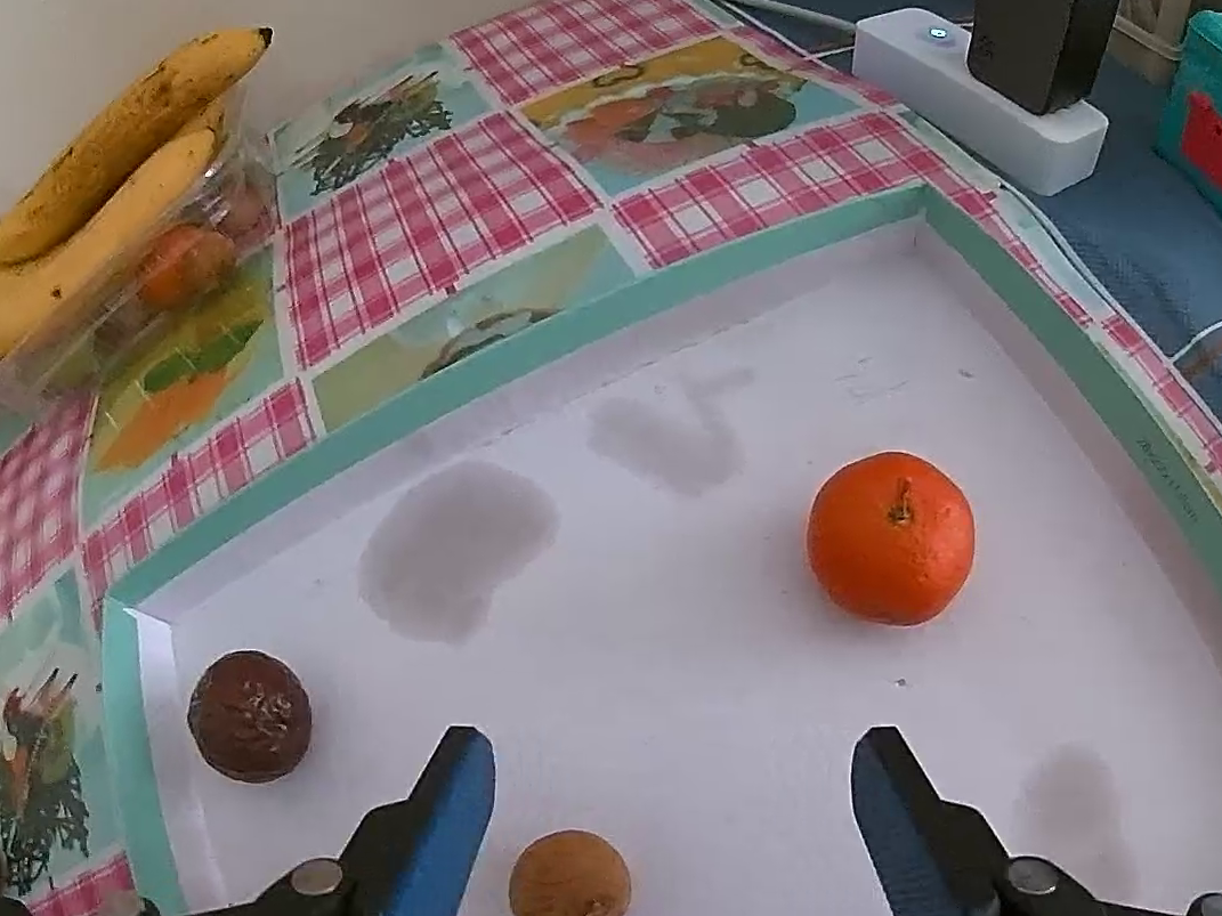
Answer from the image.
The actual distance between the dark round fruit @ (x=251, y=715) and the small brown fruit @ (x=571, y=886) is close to 91 mm.
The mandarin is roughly 39 mm across.
